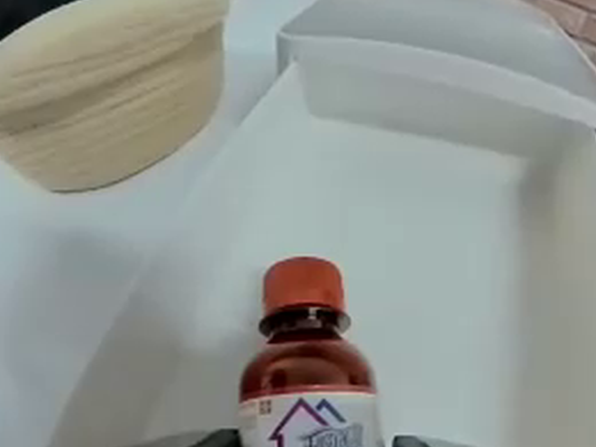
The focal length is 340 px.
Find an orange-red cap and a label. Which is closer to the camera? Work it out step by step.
Orange-red cap: pixel (303, 287), depth ≈ 10.8 cm
Label: pixel (308, 443), depth ≈ 8.6 cm
Depths: 8.6 < 10.8
Closer: label
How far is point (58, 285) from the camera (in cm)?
17.1
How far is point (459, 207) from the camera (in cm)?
18.4
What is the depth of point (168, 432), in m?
0.125
